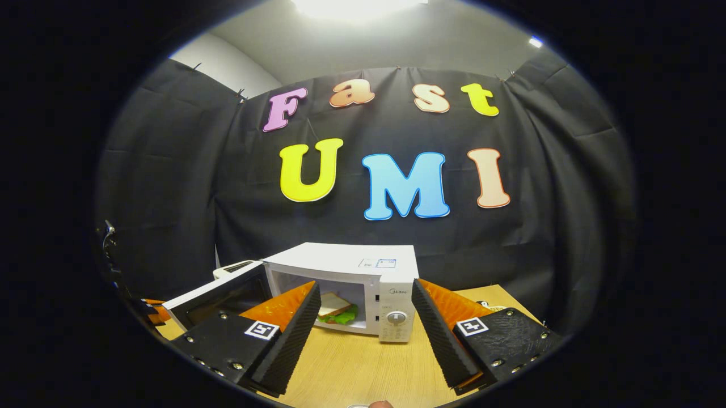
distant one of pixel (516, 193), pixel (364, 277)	Pixel (516, 193)
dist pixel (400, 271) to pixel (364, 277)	3.2 inches
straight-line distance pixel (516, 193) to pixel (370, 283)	30.2 inches
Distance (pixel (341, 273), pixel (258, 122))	42.8 inches
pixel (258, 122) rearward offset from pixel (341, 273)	19.7 inches
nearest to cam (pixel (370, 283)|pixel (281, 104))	Pixel (370, 283)
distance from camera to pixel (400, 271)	14.4 inches
